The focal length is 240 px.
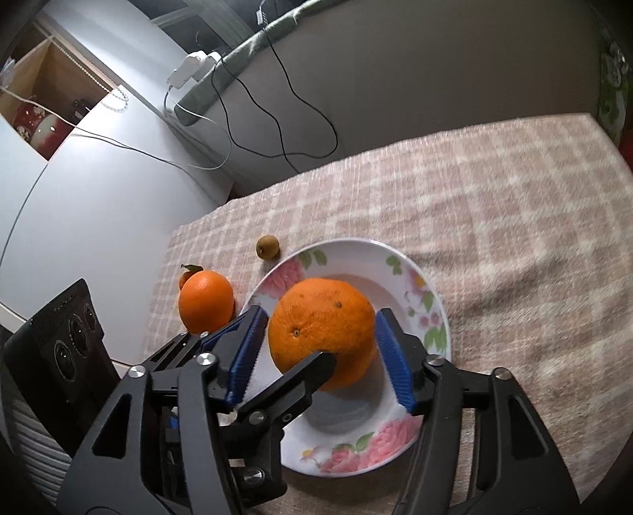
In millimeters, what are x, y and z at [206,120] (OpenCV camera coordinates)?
(-292, -342, 528)

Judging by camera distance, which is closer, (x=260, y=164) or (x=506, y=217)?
(x=506, y=217)

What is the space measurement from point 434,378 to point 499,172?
0.201 meters

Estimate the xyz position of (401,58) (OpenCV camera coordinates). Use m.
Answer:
(0.166, -0.379, 0.352)

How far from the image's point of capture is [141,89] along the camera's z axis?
0.442m

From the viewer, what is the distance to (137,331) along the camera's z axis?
0.422 metres

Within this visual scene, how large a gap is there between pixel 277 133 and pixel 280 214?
0.347 m

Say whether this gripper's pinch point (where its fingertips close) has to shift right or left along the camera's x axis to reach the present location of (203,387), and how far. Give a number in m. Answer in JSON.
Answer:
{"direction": "left", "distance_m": 0.036}

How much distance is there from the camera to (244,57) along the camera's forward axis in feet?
1.239

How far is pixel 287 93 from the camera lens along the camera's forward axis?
0.455 meters

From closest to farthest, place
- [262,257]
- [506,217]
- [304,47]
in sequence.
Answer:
[506,217], [262,257], [304,47]

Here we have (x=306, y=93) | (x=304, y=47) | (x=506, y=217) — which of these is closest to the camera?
(x=506, y=217)

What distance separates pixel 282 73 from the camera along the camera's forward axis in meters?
0.410

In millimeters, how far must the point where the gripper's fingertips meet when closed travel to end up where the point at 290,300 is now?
27

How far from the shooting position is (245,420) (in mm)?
81

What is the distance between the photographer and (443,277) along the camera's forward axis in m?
0.165

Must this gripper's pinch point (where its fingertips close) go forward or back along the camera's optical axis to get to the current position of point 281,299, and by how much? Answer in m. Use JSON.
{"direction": "forward", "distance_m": 0.027}

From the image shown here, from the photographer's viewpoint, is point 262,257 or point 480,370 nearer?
point 480,370

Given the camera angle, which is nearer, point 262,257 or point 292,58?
point 262,257

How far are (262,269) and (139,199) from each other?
446mm

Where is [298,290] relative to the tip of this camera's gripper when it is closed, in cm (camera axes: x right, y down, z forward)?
(-1.3, -1.2, 2.0)

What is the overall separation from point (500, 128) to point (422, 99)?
312 millimetres

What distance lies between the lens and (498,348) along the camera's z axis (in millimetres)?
118

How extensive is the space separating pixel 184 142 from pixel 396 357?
2.484ft

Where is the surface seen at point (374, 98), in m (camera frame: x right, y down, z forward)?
(0.124, -0.332, 0.450)

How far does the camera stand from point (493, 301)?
134 millimetres

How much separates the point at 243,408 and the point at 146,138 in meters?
0.692
